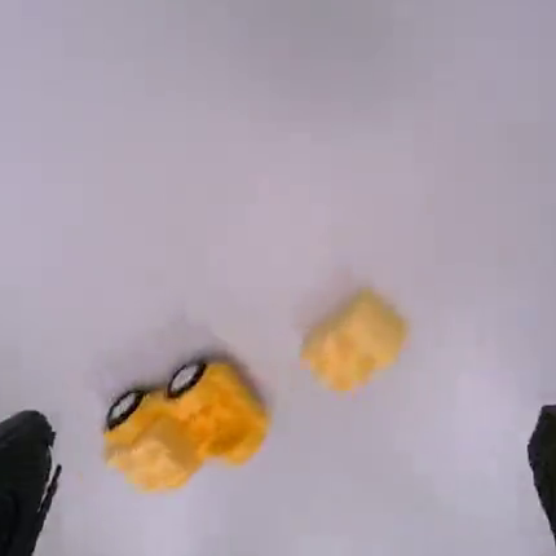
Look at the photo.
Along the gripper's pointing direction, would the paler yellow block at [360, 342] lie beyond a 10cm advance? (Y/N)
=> Y.
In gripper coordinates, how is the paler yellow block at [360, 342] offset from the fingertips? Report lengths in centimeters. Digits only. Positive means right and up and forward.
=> 3.4, -8.1, 14.2
